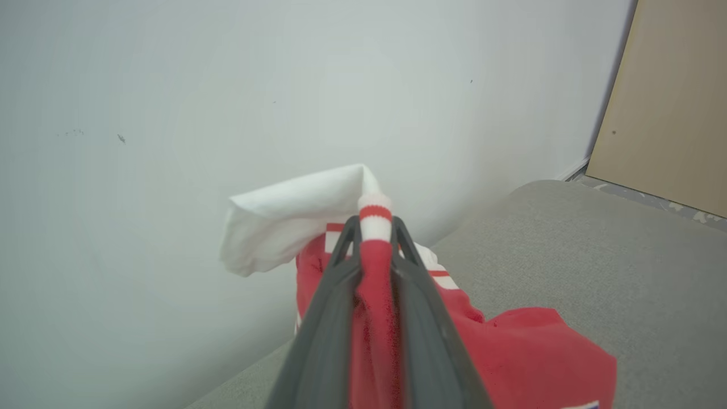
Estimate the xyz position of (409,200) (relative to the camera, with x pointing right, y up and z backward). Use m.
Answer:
(0.096, 0.033, -0.585)

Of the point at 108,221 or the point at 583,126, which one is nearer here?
the point at 108,221

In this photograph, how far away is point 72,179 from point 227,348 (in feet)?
1.037

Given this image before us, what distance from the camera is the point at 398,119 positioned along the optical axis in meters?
0.490

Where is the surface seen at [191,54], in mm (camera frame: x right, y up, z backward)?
(-188, 175, -287)

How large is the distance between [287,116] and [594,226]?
1.887ft

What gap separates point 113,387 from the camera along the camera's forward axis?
1.139 feet

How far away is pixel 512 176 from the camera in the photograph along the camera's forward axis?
81.7cm

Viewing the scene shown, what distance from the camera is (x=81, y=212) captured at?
0.898 feet

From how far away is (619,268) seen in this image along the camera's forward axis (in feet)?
1.311

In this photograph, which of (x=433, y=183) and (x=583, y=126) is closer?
(x=433, y=183)

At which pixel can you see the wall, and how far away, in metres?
[171,86], 0.286 metres

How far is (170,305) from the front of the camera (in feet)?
1.184

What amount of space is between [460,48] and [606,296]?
1.575 ft

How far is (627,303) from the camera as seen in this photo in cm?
34.4

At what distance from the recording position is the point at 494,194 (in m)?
0.795

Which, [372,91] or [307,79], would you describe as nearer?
[307,79]

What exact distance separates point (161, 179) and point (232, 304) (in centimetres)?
21.2

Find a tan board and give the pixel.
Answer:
(669, 113)
